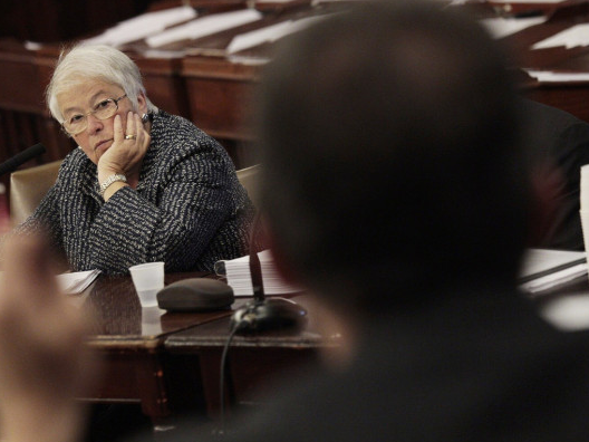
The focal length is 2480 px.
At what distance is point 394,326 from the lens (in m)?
1.57

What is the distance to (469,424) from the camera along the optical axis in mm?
1456

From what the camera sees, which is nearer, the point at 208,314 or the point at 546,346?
the point at 546,346

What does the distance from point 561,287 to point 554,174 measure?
88 centimetres

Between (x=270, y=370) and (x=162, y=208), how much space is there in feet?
5.07

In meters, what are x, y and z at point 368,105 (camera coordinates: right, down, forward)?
(0.05, -0.07, 1.53)

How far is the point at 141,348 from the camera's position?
4.50m

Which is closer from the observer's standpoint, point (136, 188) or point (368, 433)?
point (368, 433)

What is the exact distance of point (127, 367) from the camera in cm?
459

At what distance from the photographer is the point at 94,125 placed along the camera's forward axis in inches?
242

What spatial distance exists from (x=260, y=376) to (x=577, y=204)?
3.92 feet

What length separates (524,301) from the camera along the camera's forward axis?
1.58 metres

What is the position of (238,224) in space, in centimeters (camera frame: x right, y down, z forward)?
(-13, 1, 591)

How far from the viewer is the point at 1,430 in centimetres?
177

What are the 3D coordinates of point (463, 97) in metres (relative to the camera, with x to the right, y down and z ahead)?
(0.10, -0.08, 1.54)

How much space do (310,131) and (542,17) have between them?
365 inches

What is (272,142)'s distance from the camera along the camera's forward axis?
5.25ft

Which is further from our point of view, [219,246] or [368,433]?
[219,246]

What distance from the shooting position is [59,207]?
250 inches

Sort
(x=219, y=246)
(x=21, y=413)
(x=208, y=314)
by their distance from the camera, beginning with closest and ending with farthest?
(x=21, y=413)
(x=208, y=314)
(x=219, y=246)

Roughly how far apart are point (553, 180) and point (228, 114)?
227 inches

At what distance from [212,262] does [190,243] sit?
184 mm

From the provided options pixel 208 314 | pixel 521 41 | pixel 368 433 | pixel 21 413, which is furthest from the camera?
pixel 521 41
